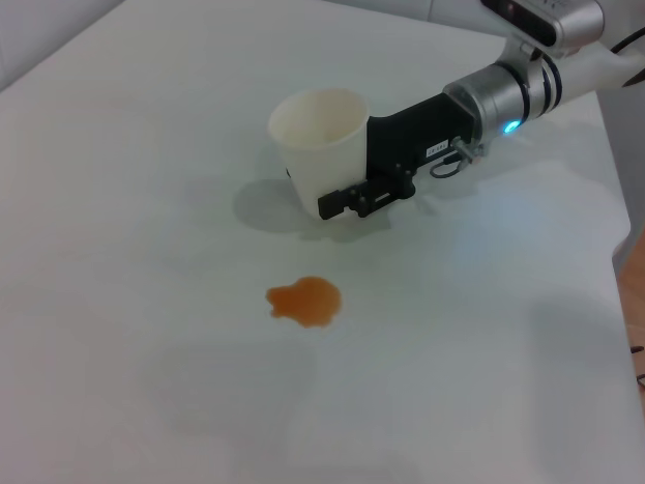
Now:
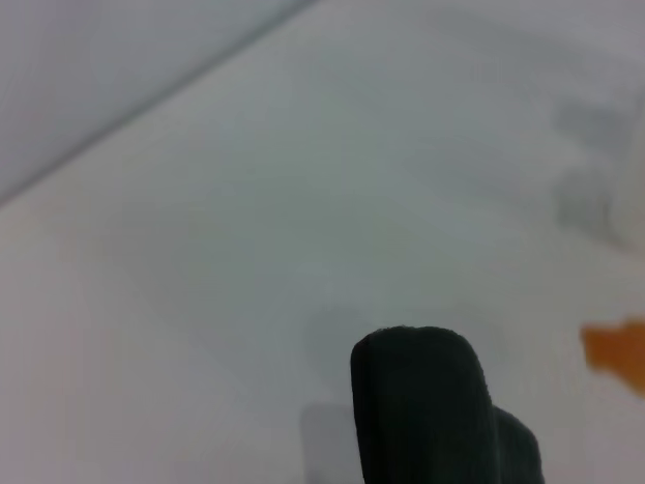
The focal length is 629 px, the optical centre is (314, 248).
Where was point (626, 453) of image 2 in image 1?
[297, 366]
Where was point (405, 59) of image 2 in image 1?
[123, 102]
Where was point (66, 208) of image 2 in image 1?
out of view
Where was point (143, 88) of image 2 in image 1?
out of view
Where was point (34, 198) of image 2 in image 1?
out of view
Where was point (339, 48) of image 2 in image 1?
[62, 98]
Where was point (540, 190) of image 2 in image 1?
[238, 195]
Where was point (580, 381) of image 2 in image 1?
[266, 327]
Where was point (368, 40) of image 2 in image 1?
[89, 88]
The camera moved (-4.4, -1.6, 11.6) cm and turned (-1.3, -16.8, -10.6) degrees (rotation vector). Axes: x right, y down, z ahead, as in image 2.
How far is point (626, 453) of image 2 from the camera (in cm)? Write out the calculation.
Same point in image 1: (297, 366)
Lens distortion: small
Without the rotation = (297, 366) rotated by (1.3, 16.8, 10.6) degrees = (463, 367)
Disparity in x = 463 - 626 = -163 px
Pixels from centre = 463 - 314 = 149 px
Depth = (focal length × move right - pixels from centre × move ahead) / disparity = (629 × (-4.4) - 149 × 11.6) / (-163) = (-2767.6 - 1728.4) / (-163) = -4496 / (-163) = 27.6 cm
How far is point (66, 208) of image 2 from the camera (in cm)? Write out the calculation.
Same point in image 1: out of view, so can't triangulate
Estimated depth ≈ 36.5 cm
